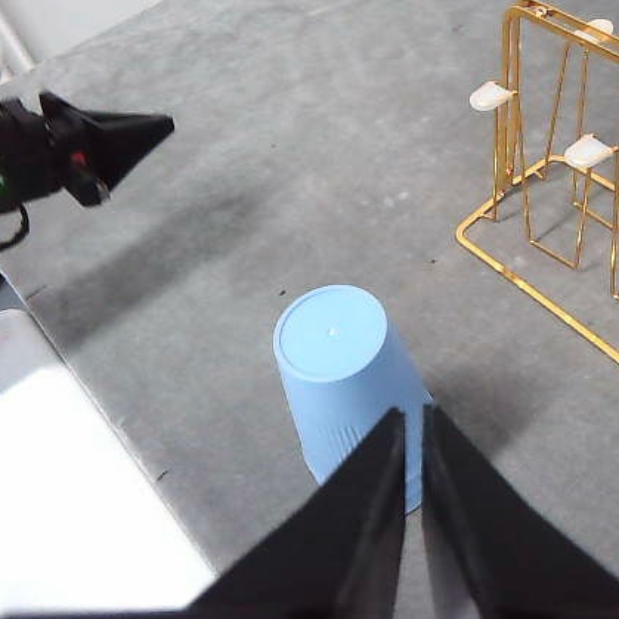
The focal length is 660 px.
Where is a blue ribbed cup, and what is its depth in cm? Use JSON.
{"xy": [344, 364], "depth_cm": 31.3}
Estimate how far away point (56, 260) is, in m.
0.578
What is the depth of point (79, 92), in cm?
73.2
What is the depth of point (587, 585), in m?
0.069
